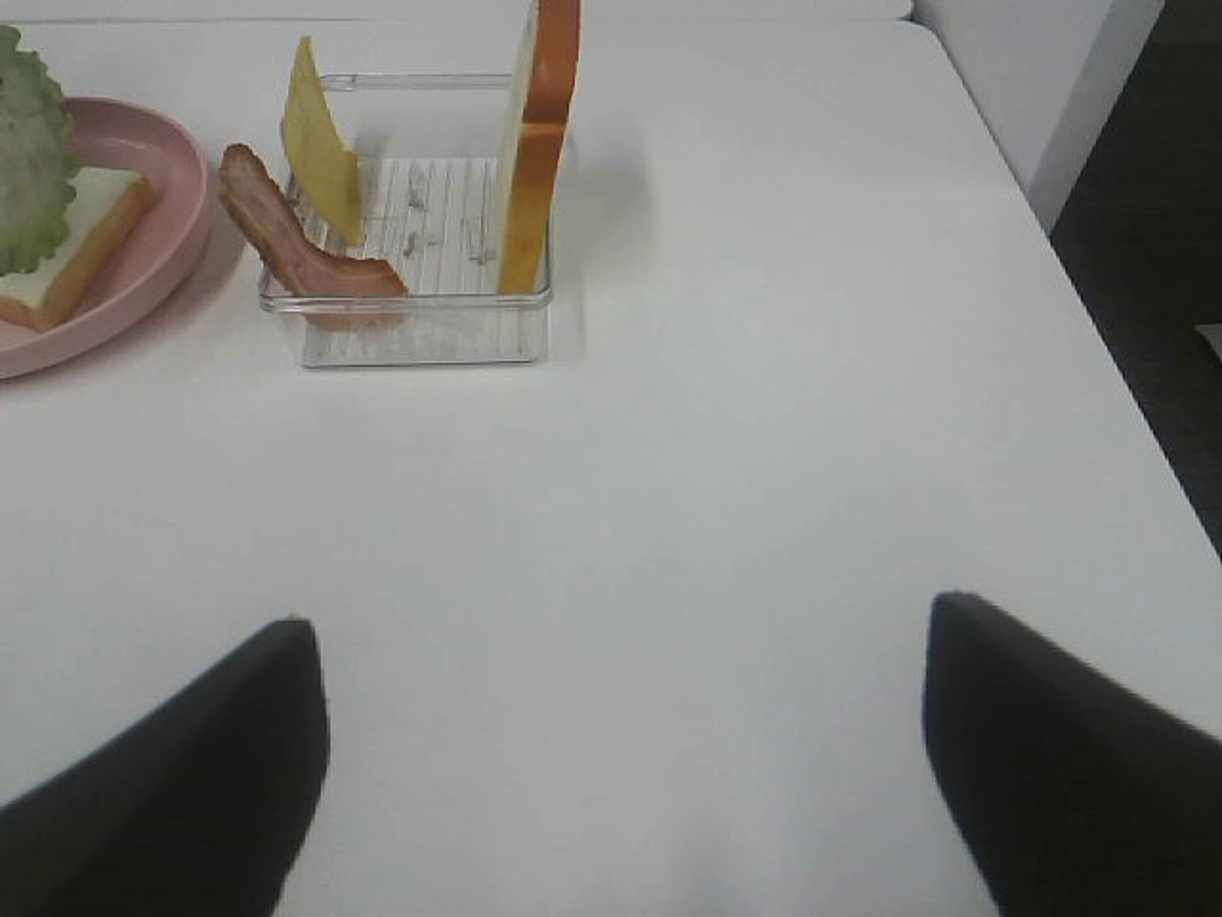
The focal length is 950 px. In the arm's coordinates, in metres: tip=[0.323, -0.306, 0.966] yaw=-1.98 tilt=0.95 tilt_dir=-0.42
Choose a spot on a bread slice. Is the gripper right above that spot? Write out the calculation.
Bread slice: pixel (41, 297)
Going straight down, the gripper lands: below the image
Offset right in the image ≈ -0.261 m
Offset up in the image ≈ 0.267 m
Image right, in the arm's axes = (cos(yaw), sin(yaw)) = (cos(-1.98), sin(-1.98)) = (-0.398, -0.917)
Image up, in the arm's axes = (-sin(yaw), cos(yaw)) = (0.917, -0.398)
Move = offset right × image right + offset up × image up = -0.261 × (-0.398, -0.917) + 0.267 × (0.917, -0.398) = (0.349, 0.133) m
New position = tip + move = (0.323, -0.306) + (0.349, 0.133) = (0.672, -0.173) m
Distance to move = √(0.349² + 0.133²) = 0.373 m
Lined up (within 0.02 m)? 0.373 ≥ 0.02, so no
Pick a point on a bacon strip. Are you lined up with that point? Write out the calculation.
Bacon strip: pixel (312, 272)
Going straight down, the gripper lands: below the image
Offset right in the image ≈ -0.129 m
Offset up in the image ≈ 0.267 m
Image right, in the arm's axes = (cos(yaw), sin(yaw)) = (cos(-1.98), sin(-1.98)) = (-0.398, -0.917)
Image up, in the arm's axes = (-sin(yaw), cos(yaw)) = (0.917, -0.398)
Move = offset right × image right + offset up × image up = -0.129 × (-0.398, -0.917) + 0.267 × (0.917, -0.398) = (0.296, 0.012) m
New position = tip + move = (0.323, -0.306) + (0.296, 0.012) = (0.619, -0.294) m
Distance to move = √(0.296² + 0.012²) = 0.296 m
Lined up (within 0.02 m)? 0.296 ≥ 0.02, so no
